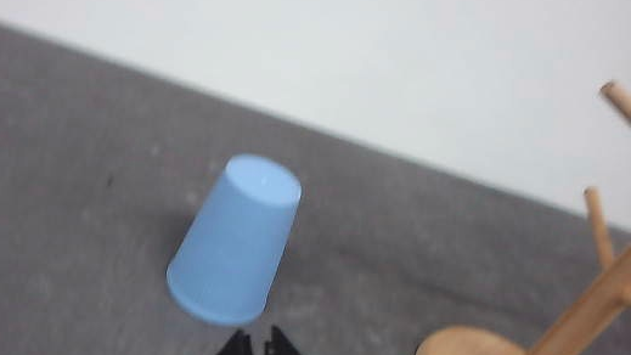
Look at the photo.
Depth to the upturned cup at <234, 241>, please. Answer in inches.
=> About 15.1 in from the camera.
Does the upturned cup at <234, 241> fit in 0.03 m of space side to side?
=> no
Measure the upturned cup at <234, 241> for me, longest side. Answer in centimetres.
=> 12.9 cm.
